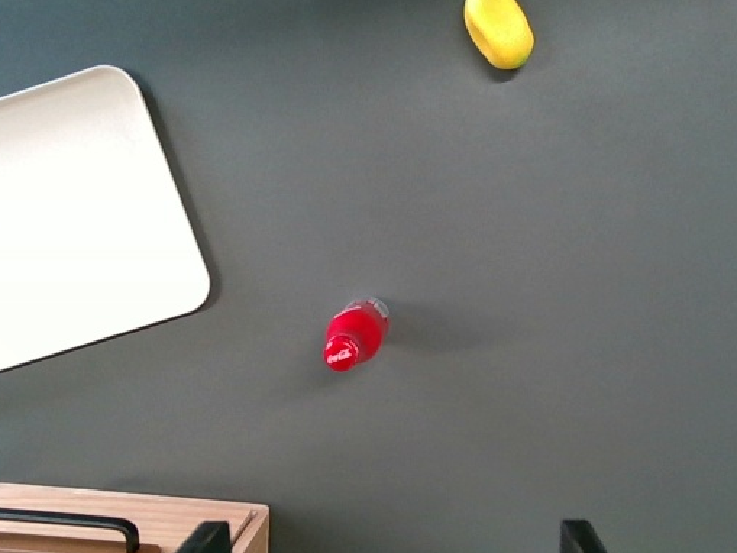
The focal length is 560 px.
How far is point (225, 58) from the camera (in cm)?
57.1
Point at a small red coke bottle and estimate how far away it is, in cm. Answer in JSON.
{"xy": [354, 336], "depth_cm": 48.8}
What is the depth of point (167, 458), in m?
0.65
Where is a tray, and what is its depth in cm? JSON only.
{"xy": [62, 217], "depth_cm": 59.7}
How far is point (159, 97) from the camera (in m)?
0.58
